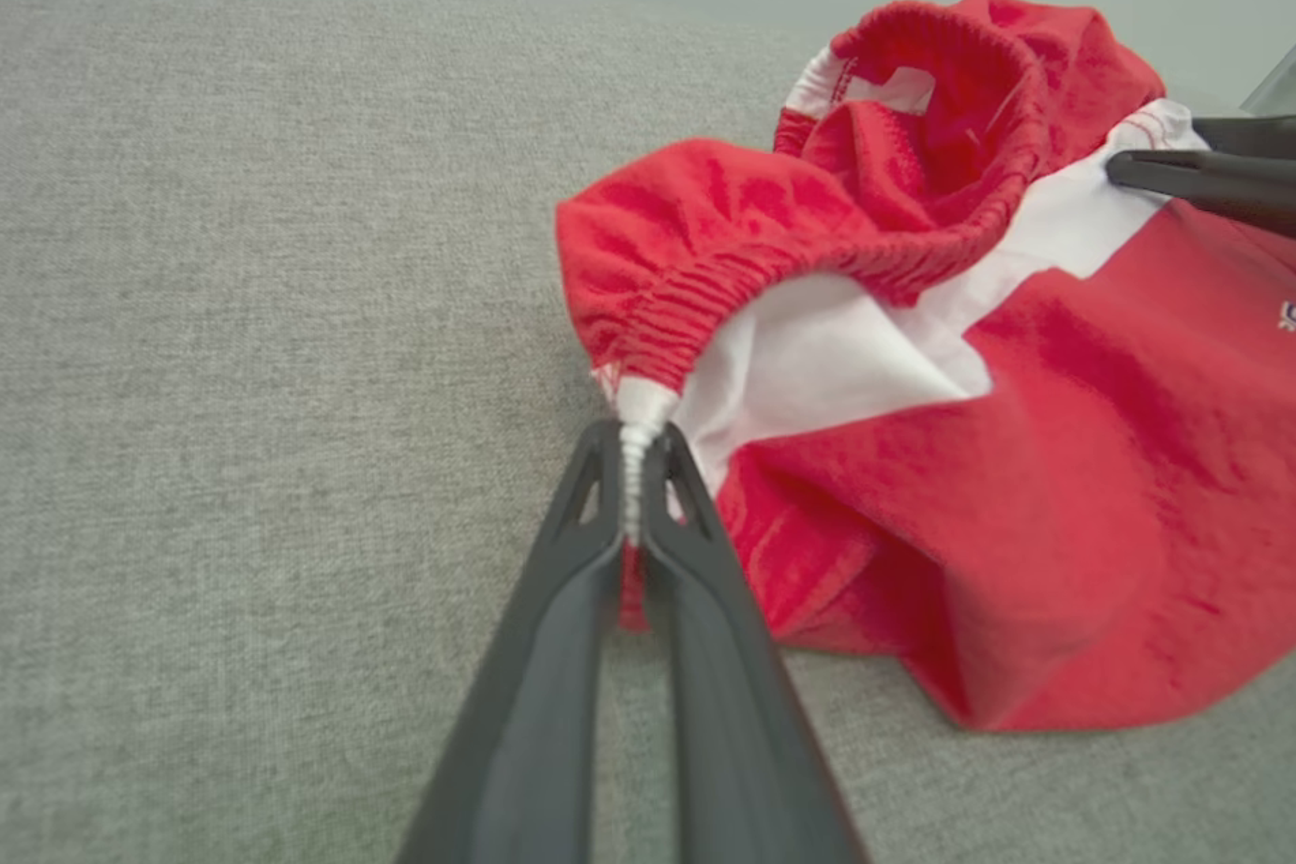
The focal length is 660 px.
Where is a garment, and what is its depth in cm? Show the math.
Position in the image: (1069, 428)
Opposite edges: (759, 152), (1277, 657)
Size in the image = √((1277 − 759)² + (657 − 152)²) = 723 px
Physical size ≈ 13.8 cm
Depth = focal length × physical size ÷ size in the image = 660 × 13.8 ÷ 723 = 12.6 cm
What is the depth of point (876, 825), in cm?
10.8
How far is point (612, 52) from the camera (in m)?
0.256
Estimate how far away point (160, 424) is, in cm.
12.0
